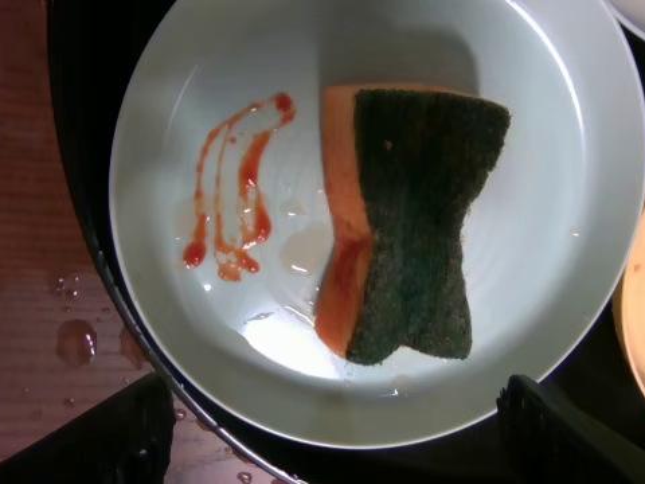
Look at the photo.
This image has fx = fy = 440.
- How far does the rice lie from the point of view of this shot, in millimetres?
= not in the image
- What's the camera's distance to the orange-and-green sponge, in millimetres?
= 134
